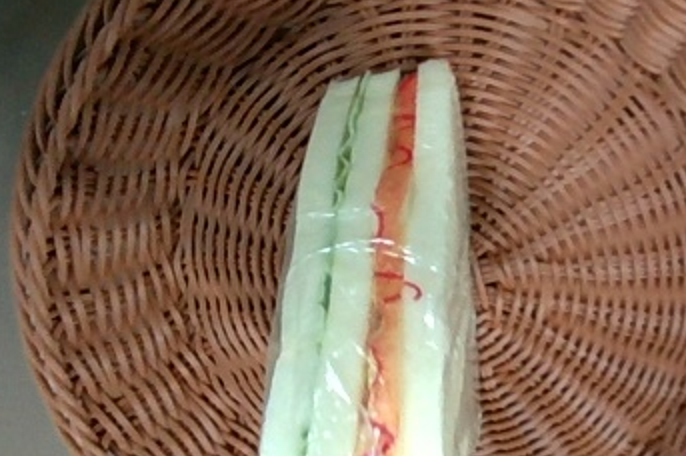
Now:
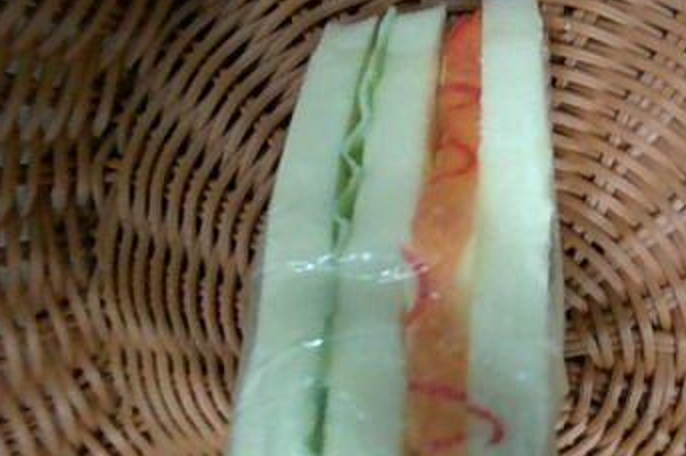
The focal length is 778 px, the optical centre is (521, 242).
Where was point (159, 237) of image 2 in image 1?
[221, 219]
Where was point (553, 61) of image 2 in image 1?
[464, 99]
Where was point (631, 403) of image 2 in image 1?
[527, 310]
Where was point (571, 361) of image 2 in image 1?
[488, 285]
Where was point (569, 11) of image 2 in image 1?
[474, 69]
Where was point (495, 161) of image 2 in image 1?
[421, 156]
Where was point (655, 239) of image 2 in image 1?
[534, 204]
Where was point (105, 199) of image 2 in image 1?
[185, 197]
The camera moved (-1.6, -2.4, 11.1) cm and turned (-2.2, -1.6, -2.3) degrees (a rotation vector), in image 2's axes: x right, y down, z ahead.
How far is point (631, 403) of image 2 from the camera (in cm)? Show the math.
Match in image 1: (527, 310)
Lens distortion: small
Corrected for the turn = (527, 310) rotated by (2.2, 1.6, 2.3) degrees = (547, 281)
Disparity in y = 281 - 403 = -122 px
Pixels from centre = 281 - 242 = 39 px
Depth = (focal length * move down - pixels from centre * move ahead) / disparity = (778 * (-2.4) - 39 * 11.1) / (-122) = (-1867.2 - 432.9) / (-122) = -2300.1 / (-122) = 18.9 cm
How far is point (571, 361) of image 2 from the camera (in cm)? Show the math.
Match in image 1: (488, 285)
Lens distortion: small
Corrected for the turn = (488, 285) rotated by (2.2, 1.6, 2.3) degrees = (509, 254)
Disparity in y = 254 - 361 = -107 px
Pixels from centre = 254 - 242 = 12 px
Depth = (focal length * move down - pixels from centre * move ahead) / disparity = (778 * (-2.4) - 12 * 11.1) / (-107) = (-1867.2 - 133.2) / (-107) = -2000.4 / (-107) = 18.7 cm
